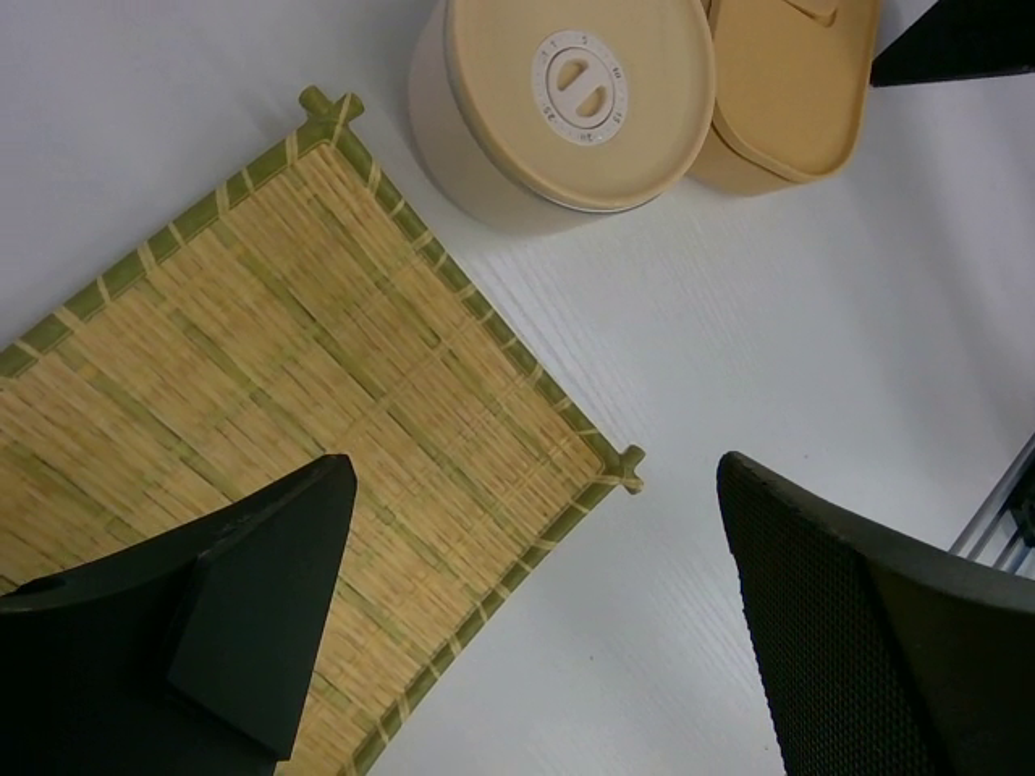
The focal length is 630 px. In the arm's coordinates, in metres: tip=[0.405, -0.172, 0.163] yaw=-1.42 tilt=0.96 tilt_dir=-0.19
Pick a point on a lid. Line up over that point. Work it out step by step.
Lid: at (587, 96)
Spot straight below the gripper: (399, 437)
Offset right in the image: about 0.058 m
Offset up in the image: about 0.133 m
Image right, in the arm's axes = (cos(yaw), sin(yaw)) = (cos(-1.42), sin(-1.42)) = (0.150, -0.989)
Image up, in the arm's axes = (-sin(yaw), cos(yaw)) = (0.989, 0.150)
Move = offset right * image right + offset up * image up = 0.058 * (0.150, -0.989) + 0.133 * (0.989, 0.150) = (0.140, -0.037) m
Target = tip + move = (0.405, -0.172) + (0.140, -0.037) = (0.545, -0.209) m
Distance to move = sqrt(0.140^2 + (-0.037)^2) = 0.145 m
Already lined up (within 0.02 m)? 0.145 >= 0.02, so no
